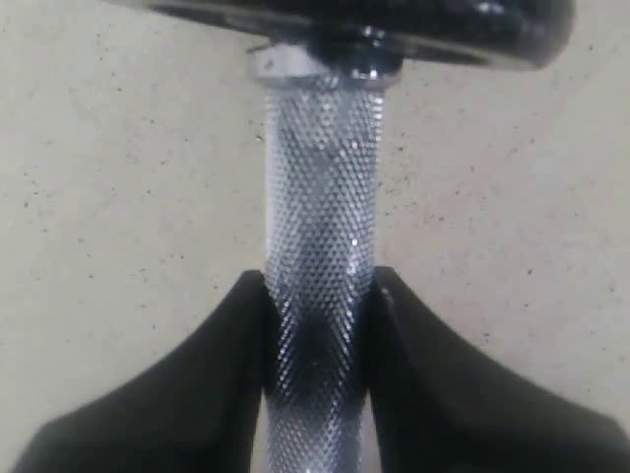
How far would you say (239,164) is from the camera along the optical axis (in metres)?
0.149

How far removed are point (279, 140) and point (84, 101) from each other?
8.1cm

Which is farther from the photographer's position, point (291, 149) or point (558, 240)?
point (558, 240)

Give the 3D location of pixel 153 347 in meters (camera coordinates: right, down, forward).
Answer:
(-0.054, 0.044, 0.163)

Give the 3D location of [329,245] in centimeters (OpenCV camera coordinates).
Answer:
(0.3, 0.7, 10.5)

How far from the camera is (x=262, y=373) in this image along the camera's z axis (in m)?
0.111

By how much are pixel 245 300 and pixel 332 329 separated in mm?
20

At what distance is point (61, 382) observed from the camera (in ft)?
0.549

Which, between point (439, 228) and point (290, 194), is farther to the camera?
point (439, 228)

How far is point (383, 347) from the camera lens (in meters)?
0.101

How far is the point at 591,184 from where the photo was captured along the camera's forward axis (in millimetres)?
145

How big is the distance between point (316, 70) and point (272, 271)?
45mm

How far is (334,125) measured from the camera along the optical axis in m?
0.102

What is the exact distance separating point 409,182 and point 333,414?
0.073m

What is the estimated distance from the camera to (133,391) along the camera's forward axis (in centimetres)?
7.2

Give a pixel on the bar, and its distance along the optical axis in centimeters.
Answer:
(320, 197), 10.4 centimeters

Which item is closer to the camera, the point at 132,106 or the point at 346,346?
the point at 346,346

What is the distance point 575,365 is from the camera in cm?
15.4
